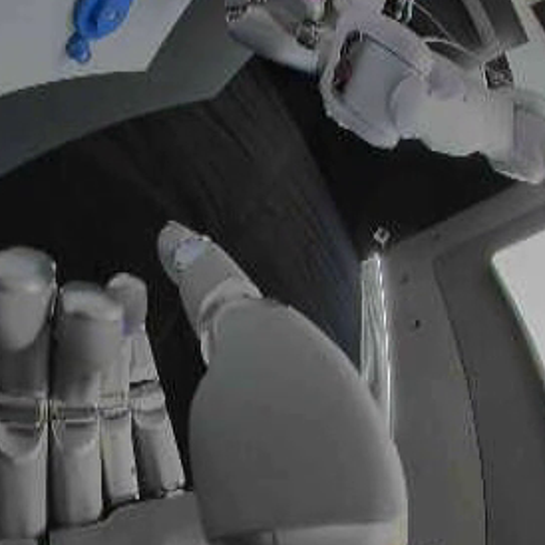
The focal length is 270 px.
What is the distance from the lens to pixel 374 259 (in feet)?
9.602

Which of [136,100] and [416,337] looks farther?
[416,337]

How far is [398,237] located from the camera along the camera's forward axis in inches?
111.16

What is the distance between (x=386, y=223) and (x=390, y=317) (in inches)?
37.24

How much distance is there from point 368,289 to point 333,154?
1.104 meters

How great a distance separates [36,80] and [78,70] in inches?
2.16

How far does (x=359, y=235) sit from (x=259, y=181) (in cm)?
183.8

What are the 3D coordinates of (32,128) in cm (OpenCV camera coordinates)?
(-25.1, -15.1, 21.0)

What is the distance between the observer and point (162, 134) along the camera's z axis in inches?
35.83

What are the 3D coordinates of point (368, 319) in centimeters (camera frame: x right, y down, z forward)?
(87.0, 30.0, 237.8)

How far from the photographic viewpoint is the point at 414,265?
2403mm

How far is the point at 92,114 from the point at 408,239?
2920mm

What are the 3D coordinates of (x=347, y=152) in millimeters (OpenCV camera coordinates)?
(770, -954, 2655)

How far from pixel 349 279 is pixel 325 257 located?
22.19 inches

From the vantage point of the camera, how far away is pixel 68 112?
0.255 metres

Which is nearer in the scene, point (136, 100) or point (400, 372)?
point (136, 100)

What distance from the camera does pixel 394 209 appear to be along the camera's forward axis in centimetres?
271.5

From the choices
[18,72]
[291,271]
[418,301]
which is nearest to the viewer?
[18,72]

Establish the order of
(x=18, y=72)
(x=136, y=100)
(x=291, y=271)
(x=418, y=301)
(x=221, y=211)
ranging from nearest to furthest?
(x=18, y=72) → (x=136, y=100) → (x=221, y=211) → (x=291, y=271) → (x=418, y=301)

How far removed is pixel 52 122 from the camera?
0.782ft

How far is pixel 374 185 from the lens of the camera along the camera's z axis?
8.845 ft

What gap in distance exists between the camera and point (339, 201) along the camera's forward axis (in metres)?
2.920

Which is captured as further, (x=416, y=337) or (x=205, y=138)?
(x=416, y=337)
